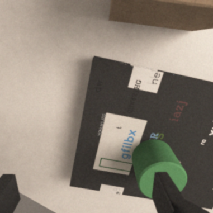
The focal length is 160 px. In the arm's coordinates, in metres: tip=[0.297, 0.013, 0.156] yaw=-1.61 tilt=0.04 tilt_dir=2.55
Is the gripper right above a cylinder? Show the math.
Cylinder: at (156, 161)
Where the gripper would land: (91, 138)
Error right in the picture ≈ 0.056 m
Error up in the picture ≈ -0.002 m
Picture right, in the arm's axes = (cos(yaw), sin(yaw)) = (cos(-1.61), sin(-1.61)) = (-0.039, -0.999)
Picture up, in the arm's axes = (-sin(yaw), cos(yaw)) = (0.999, -0.039)
Move = error right × picture right + error up × picture up = 0.056 × (-0.039, -0.999) + (-0.002) × (0.999, -0.039) = (-0.004, -0.056) m
Target = tip + move = (0.297, 0.013) + (-0.004, -0.056) = (0.293, -0.043) m
Distance to move = √((-0.004)² + (-0.056)²) = 0.056 m
Lined up (within 0.02 m)? 0.056 ≥ 0.02, so no
